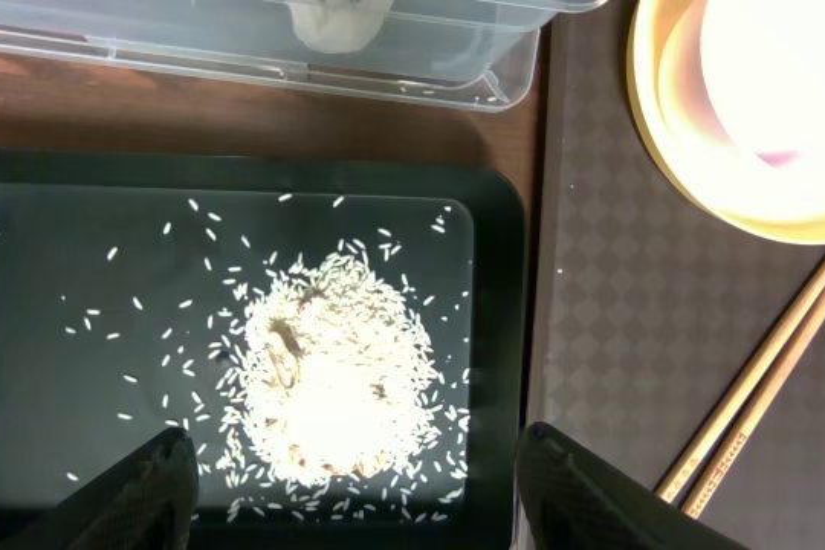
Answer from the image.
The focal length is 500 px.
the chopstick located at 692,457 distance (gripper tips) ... 0.251 m
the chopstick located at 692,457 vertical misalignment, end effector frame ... 0.127 m down
